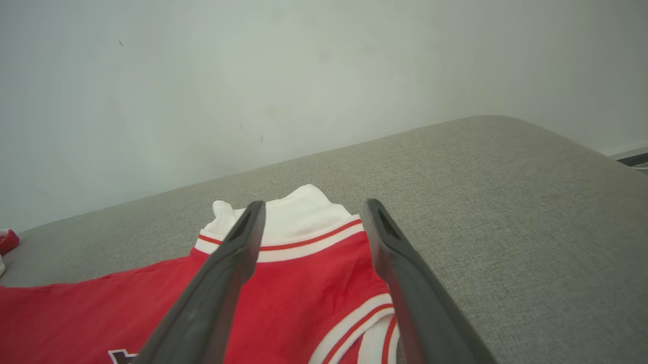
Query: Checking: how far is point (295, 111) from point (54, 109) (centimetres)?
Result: about 47.9 cm
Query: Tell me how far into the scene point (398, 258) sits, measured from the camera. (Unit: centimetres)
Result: about 7.9 cm
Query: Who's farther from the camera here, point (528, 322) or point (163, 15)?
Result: point (163, 15)
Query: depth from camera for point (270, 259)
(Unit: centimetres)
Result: about 19.5 cm
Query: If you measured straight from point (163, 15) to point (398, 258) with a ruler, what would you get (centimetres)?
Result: about 54.0 cm
